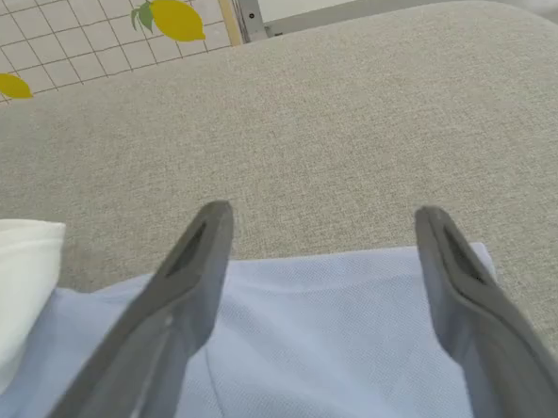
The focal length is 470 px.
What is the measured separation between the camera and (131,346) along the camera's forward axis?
3.00 inches

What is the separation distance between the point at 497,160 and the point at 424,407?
0.145 m

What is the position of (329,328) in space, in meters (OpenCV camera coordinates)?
(0.021, 0.048, 0.193)

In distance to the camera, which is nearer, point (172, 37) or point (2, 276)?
point (2, 276)

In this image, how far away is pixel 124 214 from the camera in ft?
0.856

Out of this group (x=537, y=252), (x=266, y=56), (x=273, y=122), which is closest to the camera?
(x=537, y=252)

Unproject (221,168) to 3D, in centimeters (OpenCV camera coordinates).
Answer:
(-3.3, -2.4, 27.2)

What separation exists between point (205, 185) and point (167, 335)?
0.623 feet

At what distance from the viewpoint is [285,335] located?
19.0 centimetres

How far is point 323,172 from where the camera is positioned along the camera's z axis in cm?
25.8

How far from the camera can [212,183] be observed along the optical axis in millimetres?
265

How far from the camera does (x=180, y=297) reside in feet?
0.283

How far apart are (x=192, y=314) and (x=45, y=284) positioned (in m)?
0.129

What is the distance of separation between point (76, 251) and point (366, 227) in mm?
149

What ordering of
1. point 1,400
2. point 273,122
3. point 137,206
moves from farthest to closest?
point 273,122 → point 137,206 → point 1,400

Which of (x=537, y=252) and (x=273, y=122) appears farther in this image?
(x=273, y=122)

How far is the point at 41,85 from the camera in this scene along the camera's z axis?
89.6 centimetres

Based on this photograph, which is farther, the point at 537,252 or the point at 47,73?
the point at 47,73

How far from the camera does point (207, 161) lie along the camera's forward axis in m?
0.280

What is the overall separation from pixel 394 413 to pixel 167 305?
0.388 feet

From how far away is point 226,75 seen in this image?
362 millimetres

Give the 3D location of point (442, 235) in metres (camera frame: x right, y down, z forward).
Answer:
(0.035, 0.006, 0.097)

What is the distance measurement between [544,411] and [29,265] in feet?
0.613
